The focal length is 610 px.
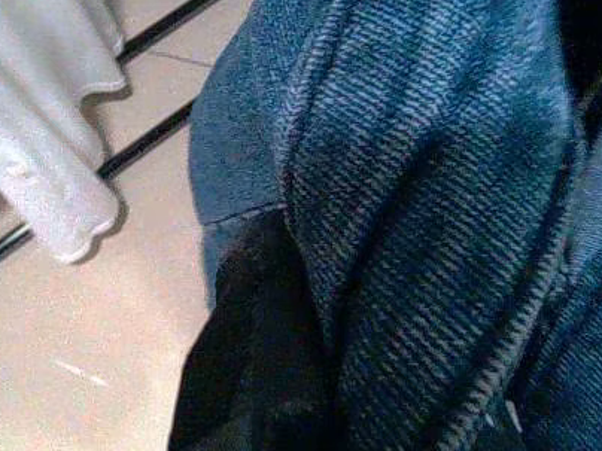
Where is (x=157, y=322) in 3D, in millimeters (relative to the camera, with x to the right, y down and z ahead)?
(-164, 110, 684)

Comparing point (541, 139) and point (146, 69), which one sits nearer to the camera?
point (541, 139)

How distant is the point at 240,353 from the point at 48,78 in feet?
2.005

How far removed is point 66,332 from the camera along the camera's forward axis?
0.683 metres

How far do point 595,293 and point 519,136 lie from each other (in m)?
0.035

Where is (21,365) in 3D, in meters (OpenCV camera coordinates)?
(-0.317, 0.159, 0.672)

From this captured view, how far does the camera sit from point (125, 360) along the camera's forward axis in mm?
671

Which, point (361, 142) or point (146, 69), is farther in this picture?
point (146, 69)

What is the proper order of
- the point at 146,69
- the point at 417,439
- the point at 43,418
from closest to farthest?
the point at 417,439 → the point at 43,418 → the point at 146,69

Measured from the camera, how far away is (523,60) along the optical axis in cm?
6.7

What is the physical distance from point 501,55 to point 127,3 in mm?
870

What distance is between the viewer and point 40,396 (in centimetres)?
66.0

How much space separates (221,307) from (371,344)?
0.020 meters

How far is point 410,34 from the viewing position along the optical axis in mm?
66

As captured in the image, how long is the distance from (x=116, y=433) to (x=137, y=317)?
0.412ft

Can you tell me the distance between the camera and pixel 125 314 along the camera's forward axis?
0.688 m

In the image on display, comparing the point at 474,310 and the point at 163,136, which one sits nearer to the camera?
the point at 474,310

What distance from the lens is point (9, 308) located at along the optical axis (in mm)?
694

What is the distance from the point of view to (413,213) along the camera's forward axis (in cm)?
6.2

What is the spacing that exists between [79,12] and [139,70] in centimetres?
17.1

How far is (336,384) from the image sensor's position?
0.064m

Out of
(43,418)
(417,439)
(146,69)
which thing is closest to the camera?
(417,439)

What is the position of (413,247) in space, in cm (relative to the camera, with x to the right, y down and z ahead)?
(1.1, 0.2, 6.1)
